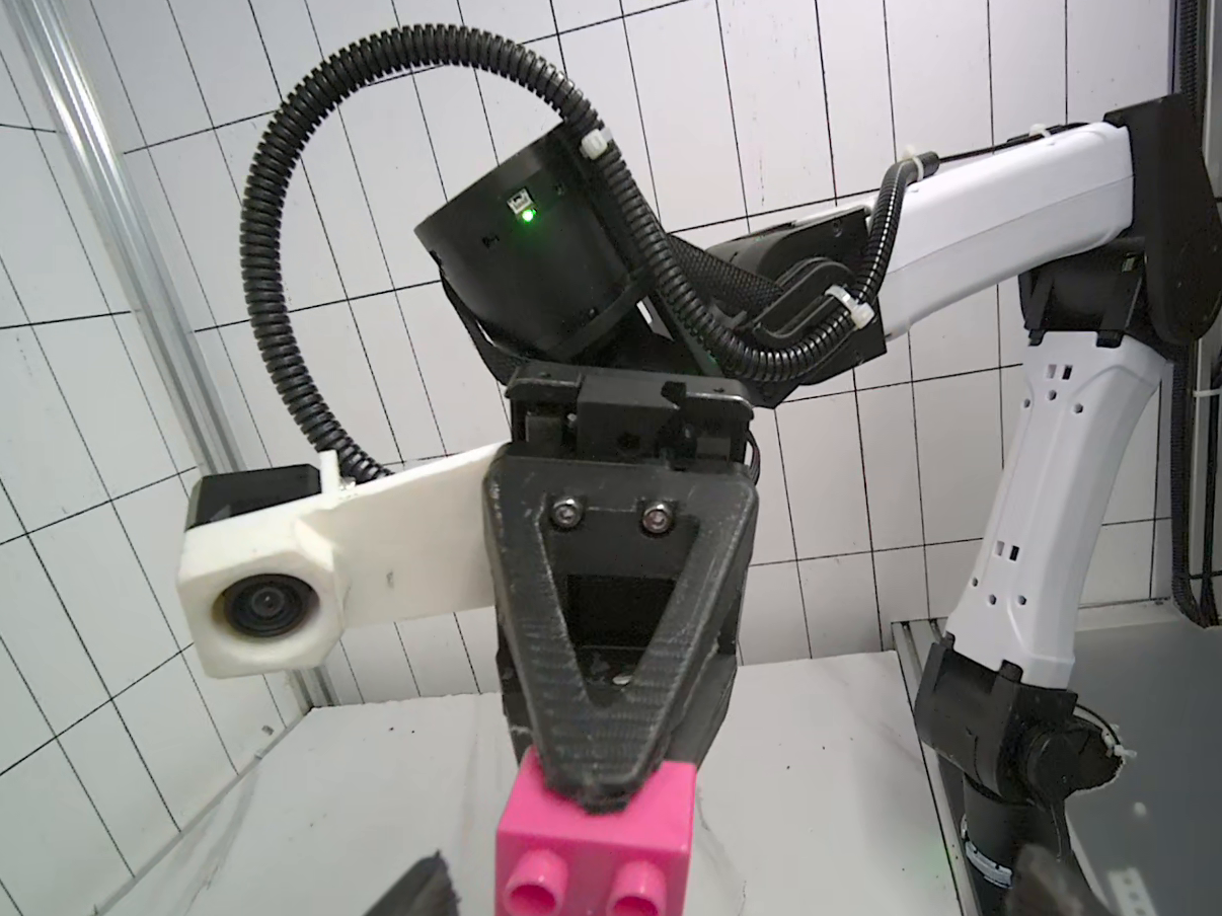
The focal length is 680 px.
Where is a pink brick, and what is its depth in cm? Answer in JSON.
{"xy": [586, 873], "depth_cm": 11.0}
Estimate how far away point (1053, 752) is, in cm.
39.2
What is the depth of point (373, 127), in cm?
63.5
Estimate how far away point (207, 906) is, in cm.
54.8
